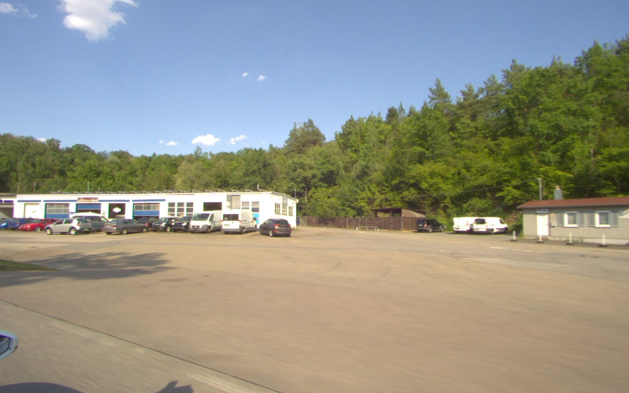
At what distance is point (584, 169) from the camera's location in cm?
3628

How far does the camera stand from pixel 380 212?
172 ft

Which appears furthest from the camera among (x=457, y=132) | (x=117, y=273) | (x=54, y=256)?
(x=457, y=132)

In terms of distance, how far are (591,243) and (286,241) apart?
26.1m

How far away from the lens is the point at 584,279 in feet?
39.1

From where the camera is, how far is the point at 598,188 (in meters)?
39.1

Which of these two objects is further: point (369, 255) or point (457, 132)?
point (457, 132)

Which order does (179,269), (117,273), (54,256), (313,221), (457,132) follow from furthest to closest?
(313,221) > (457,132) > (54,256) > (179,269) > (117,273)

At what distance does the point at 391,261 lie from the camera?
15.2 m

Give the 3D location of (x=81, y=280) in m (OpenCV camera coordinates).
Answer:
(-5.50, 1.90, 7.91)

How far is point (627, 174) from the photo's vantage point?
33.1 m

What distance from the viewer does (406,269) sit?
12.7m

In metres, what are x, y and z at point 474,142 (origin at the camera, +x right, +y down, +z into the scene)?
(24.84, -7.94, 52.18)

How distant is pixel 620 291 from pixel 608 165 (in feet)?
99.8

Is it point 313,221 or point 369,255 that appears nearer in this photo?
point 369,255

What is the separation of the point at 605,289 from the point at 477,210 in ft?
133

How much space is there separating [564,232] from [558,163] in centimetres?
1360

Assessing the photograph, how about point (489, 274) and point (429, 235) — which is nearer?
point (489, 274)

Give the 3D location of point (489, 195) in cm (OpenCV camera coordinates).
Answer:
(2292, -9, 4383)

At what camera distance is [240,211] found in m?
32.9

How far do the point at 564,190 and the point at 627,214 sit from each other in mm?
12541

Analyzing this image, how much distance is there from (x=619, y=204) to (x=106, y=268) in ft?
116

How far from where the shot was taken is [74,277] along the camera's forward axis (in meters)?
8.35
